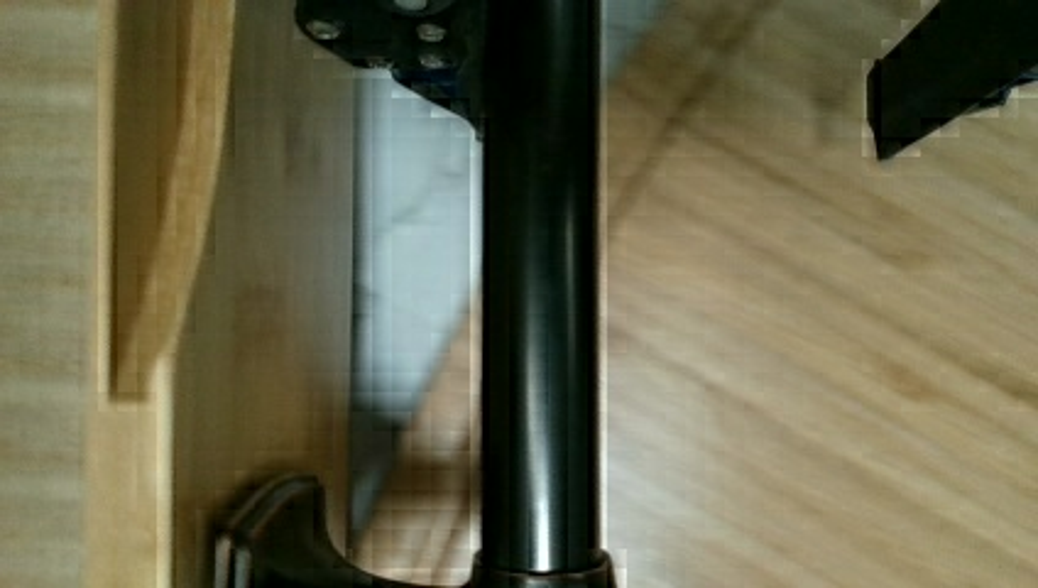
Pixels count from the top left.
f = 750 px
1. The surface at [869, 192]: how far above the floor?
0.0 cm
